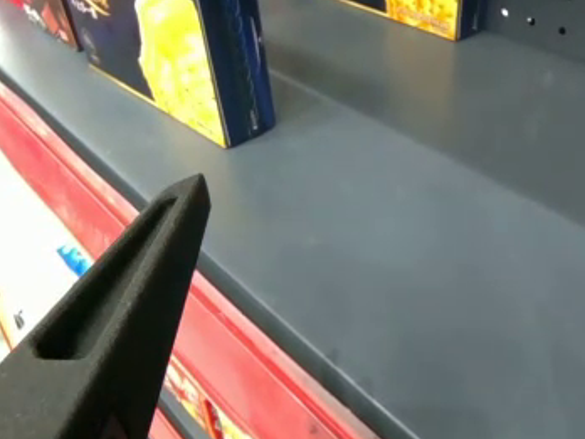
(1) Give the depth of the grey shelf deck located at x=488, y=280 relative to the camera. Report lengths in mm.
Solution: 221 mm
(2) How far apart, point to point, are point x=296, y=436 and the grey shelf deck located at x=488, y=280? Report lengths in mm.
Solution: 98 mm
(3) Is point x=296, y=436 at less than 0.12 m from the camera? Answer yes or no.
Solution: no
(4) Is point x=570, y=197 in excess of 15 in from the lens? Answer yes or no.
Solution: no
